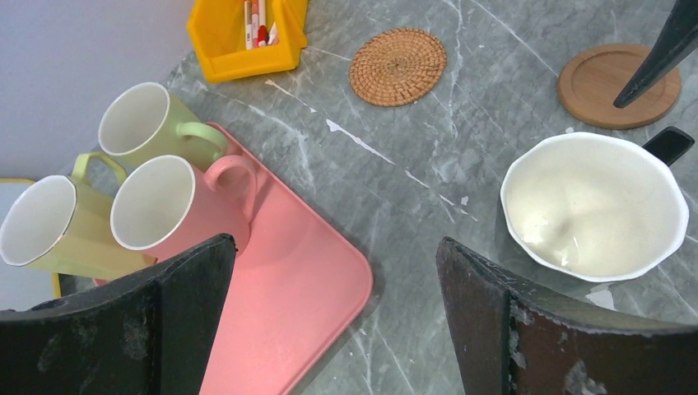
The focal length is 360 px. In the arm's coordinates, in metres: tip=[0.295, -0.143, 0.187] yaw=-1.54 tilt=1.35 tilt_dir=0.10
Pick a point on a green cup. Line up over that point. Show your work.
Green cup: pixel (163, 135)
Going straight down, the gripper lands at: (402, 306)
Gap right in the picture ≈ -0.190 m
Gap up in the picture ≈ 0.142 m
Picture right, in the arm's axes = (cos(yaw), sin(yaw)) = (cos(-1.54), sin(-1.54)) = (0.031, -1.000)
Picture up, in the arm's axes = (-sin(yaw), cos(yaw)) = (1.000, 0.031)
Move = gap right · picture right + gap up · picture up = -0.190 · (0.031, -1.000) + 0.142 · (1.000, 0.031) = (0.136, 0.194) m
Target = tip + move = (0.295, -0.143) + (0.136, 0.194) = (0.431, 0.051) m
Distance to move = √(0.136² + 0.194²) = 0.237 m
Already lined up (within 0.02 m)? 0.237 ≥ 0.02, so no
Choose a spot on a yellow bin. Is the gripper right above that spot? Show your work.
Yellow bin: pixel (231, 62)
Going straight down, the gripper lands at: (402, 306)
Gap right in the picture ≈ -0.176 m
Gap up in the picture ≈ 0.280 m
Picture right, in the arm's axes = (cos(yaw), sin(yaw)) = (cos(-1.54), sin(-1.54)) = (0.031, -1.000)
Picture up, in the arm's axes = (-sin(yaw), cos(yaw)) = (1.000, 0.031)
Move = gap right · picture right + gap up · picture up = -0.176 · (0.031, -1.000) + 0.280 · (1.000, 0.031) = (0.275, 0.185) m
Target = tip + move = (0.295, -0.143) + (0.275, 0.185) = (0.570, 0.042) m
Distance to move = √(0.275² + 0.185²) = 0.331 m
Lined up (within 0.02 m)? 0.331 ≥ 0.02, so no
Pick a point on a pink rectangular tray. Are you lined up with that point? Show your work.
Pink rectangular tray: pixel (301, 283)
Going straight down, the gripper lands at: (402, 306)
Gap right in the picture ≈ -0.090 m
Gap up in the picture ≈ 0.024 m
Picture right, in the arm's axes = (cos(yaw), sin(yaw)) = (cos(-1.54), sin(-1.54)) = (0.031, -1.000)
Picture up, in the arm's axes = (-sin(yaw), cos(yaw)) = (1.000, 0.031)
Move = gap right · picture right + gap up · picture up = -0.090 · (0.031, -1.000) + 0.024 · (1.000, 0.031) = (0.021, 0.091) m
Target = tip + move = (0.295, -0.143) + (0.021, 0.091) = (0.316, -0.052) m
Distance to move = √(0.021² + 0.091²) = 0.093 m
Lined up (within 0.02 m)? 0.093 ≥ 0.02, so no
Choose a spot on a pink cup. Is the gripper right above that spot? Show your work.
Pink cup: pixel (173, 209)
Going straight down, the gripper lands at: (402, 306)
Gap right in the picture ≈ -0.198 m
Gap up in the picture ≈ 0.086 m
Picture right, in the arm's axes = (cos(yaw), sin(yaw)) = (cos(-1.54), sin(-1.54)) = (0.031, -1.000)
Picture up, in the arm's axes = (-sin(yaw), cos(yaw)) = (1.000, 0.031)
Move = gap right · picture right + gap up · picture up = -0.198 · (0.031, -1.000) + 0.086 · (1.000, 0.031) = (0.080, 0.201) m
Target = tip + move = (0.295, -0.143) + (0.080, 0.201) = (0.375, 0.058) m
Distance to move = √(0.080² + 0.201²) = 0.216 m
Lined up (within 0.02 m)? 0.216 ≥ 0.02, so no
